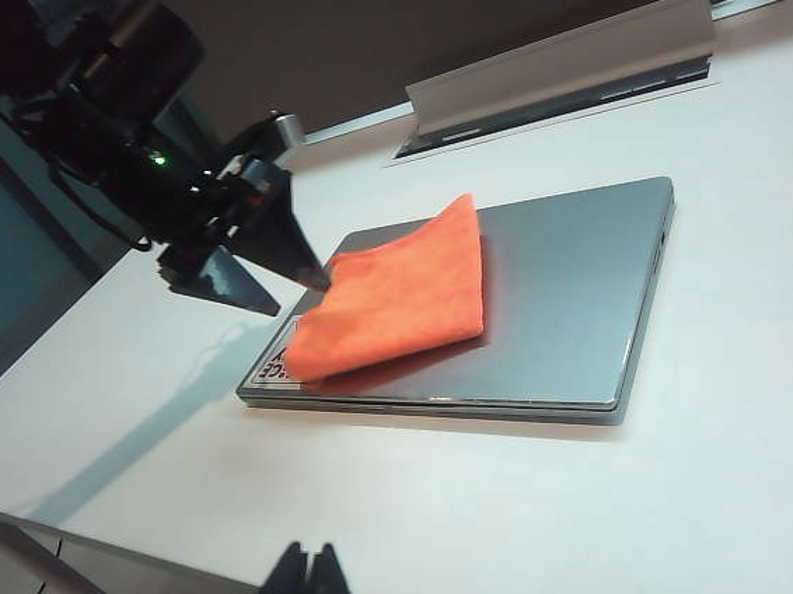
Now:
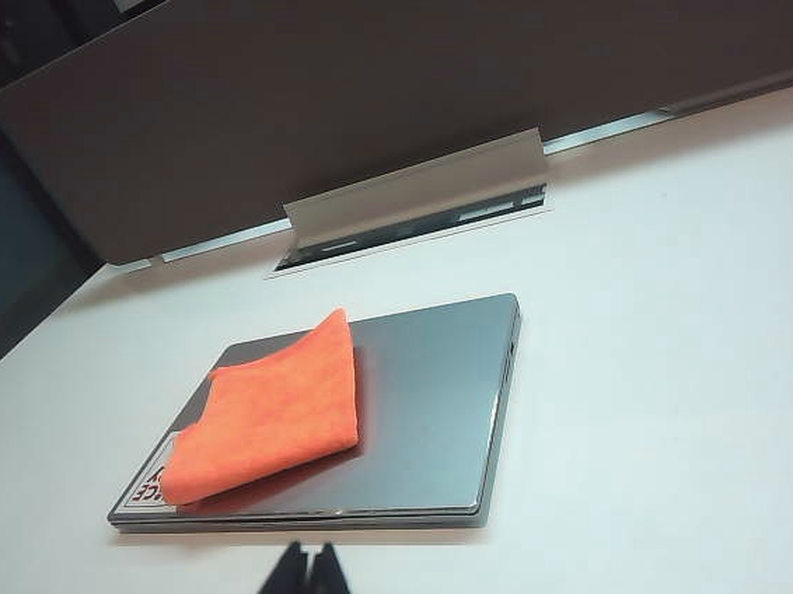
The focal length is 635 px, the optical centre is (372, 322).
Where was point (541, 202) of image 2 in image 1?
[704, 75]
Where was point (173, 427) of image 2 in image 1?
[295, 311]
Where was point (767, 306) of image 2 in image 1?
out of view
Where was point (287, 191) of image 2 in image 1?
[411, 71]
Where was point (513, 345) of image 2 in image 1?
[664, 234]
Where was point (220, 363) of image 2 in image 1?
[341, 249]
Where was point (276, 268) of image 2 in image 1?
[396, 155]
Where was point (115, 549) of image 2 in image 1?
[242, 422]
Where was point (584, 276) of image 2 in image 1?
[756, 158]
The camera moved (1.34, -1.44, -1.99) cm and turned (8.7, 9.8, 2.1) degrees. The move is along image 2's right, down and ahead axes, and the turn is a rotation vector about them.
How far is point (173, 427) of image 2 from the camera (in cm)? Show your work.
Match in image 1: (295, 311)
Lens distortion: small
Corrected for the turn = (295, 311) rotated by (-8.7, -9.8, -2.1) degrees = (181, 415)
Parallax in y = 415 - 427 = -12 px
Pixels from centre = 415 - 322 = 93 px
Depth = (focal length * move down - pixels from centre * move ahead) / parallax = (635 * (-1.44) - 93 * (-1.99)) / (-12) = (-914.4 - (-185.07)) / (-12) = -729.33 / (-12) = 60.8 cm
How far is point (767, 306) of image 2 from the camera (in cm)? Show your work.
Match in image 1: out of view, so can't triangulate
Depth: about 44.4 cm
